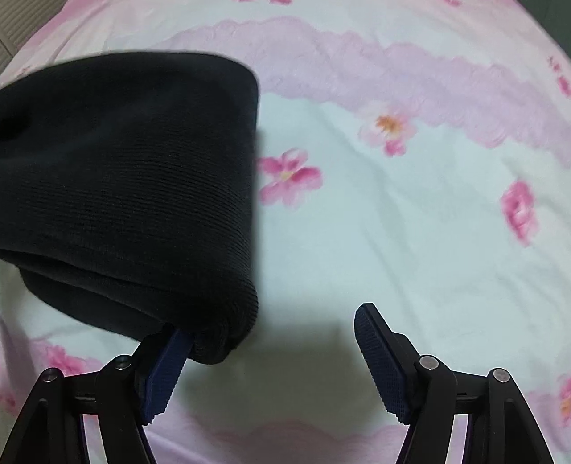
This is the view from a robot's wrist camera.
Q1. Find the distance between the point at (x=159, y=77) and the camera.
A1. ~0.126 meters.

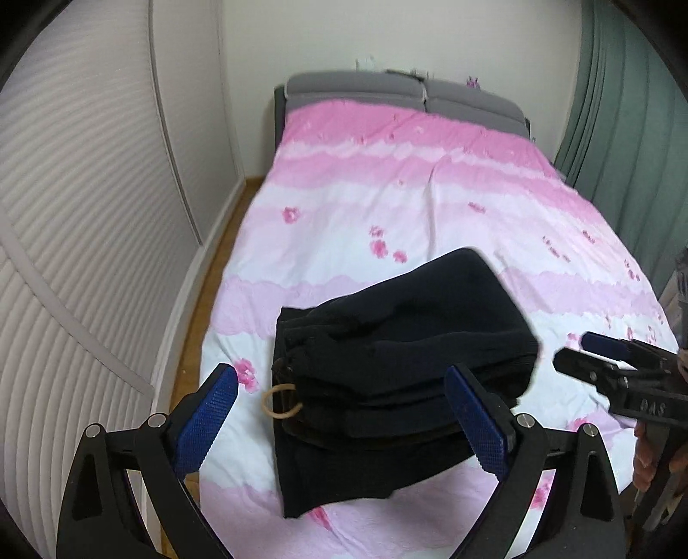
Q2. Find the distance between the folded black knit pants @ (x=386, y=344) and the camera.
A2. ~0.208 meters.

